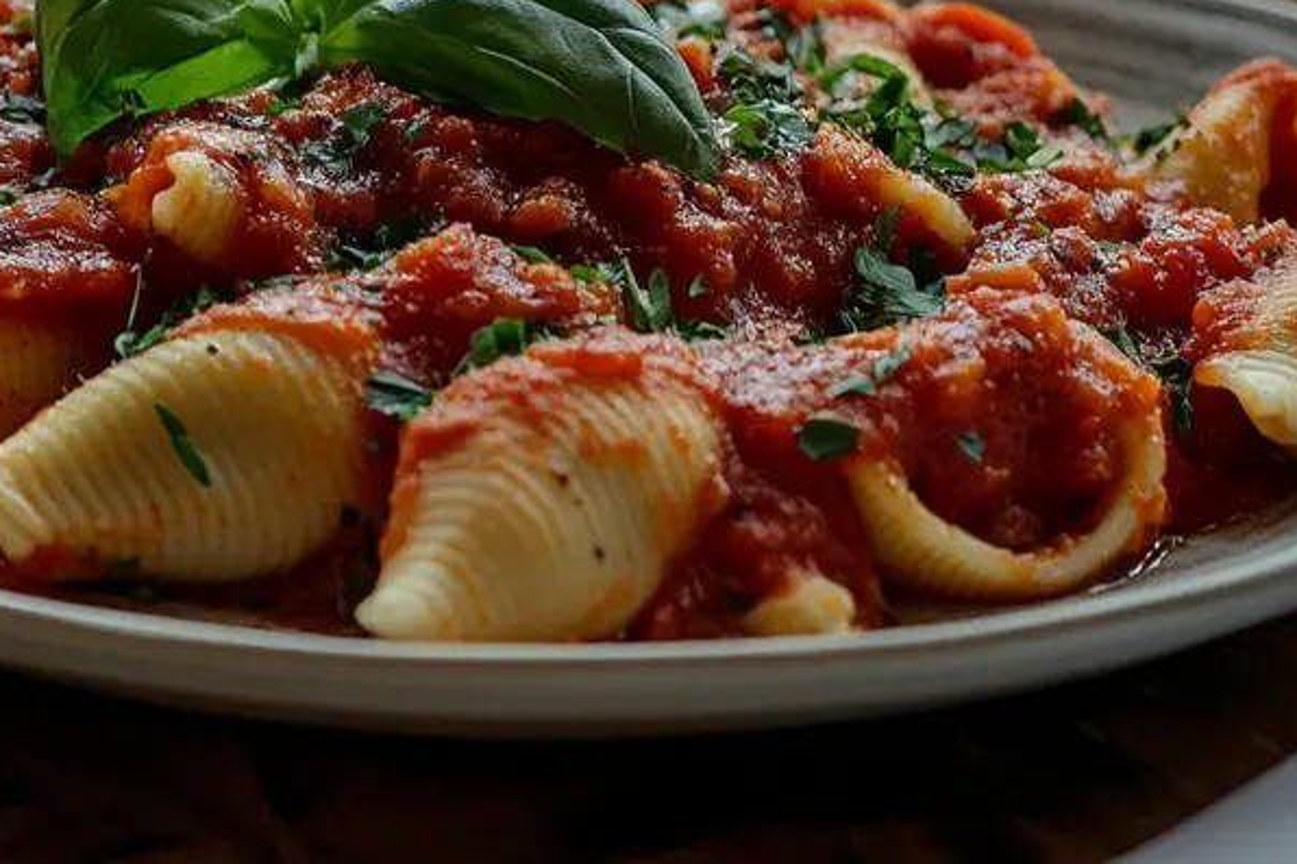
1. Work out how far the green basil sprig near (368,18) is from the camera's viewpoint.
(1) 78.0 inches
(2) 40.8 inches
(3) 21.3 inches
3
